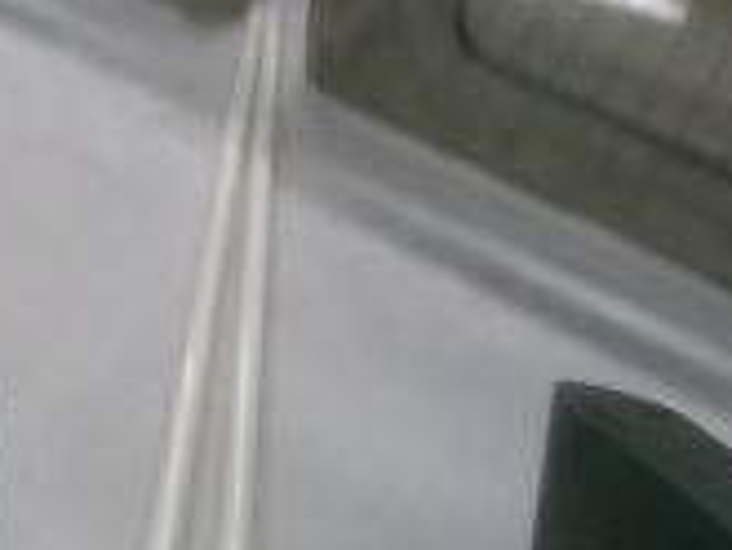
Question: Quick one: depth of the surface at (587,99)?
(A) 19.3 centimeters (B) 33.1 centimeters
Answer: A

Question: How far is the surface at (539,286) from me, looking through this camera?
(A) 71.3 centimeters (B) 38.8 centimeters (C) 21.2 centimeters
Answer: C

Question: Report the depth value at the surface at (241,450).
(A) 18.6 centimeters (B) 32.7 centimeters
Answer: A

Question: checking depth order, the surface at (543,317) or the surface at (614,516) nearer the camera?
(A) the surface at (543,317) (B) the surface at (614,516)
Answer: B

